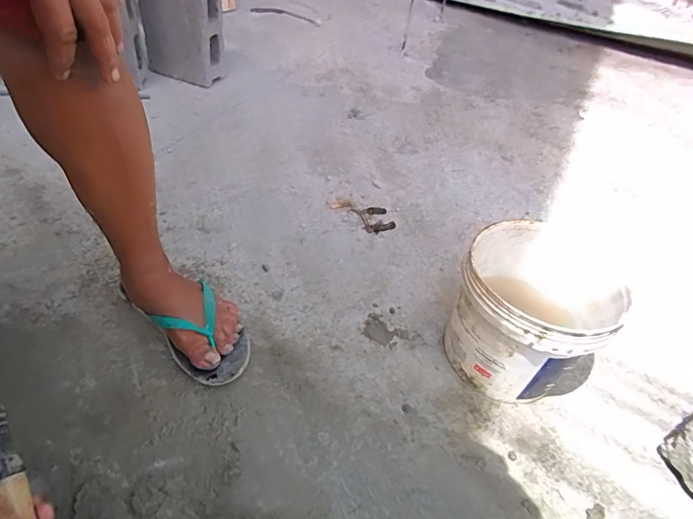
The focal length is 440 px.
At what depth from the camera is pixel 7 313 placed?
2.059 ft

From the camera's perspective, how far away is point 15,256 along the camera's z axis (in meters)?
0.699

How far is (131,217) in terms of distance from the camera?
0.506 m

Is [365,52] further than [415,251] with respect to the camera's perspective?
Yes

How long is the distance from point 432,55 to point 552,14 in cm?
100.7

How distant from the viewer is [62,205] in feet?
2.612

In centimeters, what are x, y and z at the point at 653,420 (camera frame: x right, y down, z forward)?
(43.5, 23.0, 64.3)

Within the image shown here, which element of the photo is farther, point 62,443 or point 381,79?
point 381,79

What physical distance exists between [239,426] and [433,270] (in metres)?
0.436

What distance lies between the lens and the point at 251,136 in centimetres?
106.8

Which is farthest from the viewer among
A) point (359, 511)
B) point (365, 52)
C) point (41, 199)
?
point (365, 52)

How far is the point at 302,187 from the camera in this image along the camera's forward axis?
93.7 cm

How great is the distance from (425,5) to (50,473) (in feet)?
7.656

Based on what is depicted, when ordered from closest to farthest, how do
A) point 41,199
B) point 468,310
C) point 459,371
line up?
point 468,310
point 459,371
point 41,199

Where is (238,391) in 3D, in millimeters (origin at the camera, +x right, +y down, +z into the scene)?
(-147, 180, 585)

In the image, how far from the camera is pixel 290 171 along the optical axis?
3.191 feet

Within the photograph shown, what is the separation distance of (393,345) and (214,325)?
271mm

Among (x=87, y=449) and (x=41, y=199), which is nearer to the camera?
(x=87, y=449)

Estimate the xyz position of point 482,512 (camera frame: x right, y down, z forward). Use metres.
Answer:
(0.160, 0.299, 0.524)

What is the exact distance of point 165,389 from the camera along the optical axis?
0.575 m

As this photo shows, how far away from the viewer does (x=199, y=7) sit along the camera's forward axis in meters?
1.076

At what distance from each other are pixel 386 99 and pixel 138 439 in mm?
1117

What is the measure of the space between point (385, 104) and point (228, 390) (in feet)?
3.247
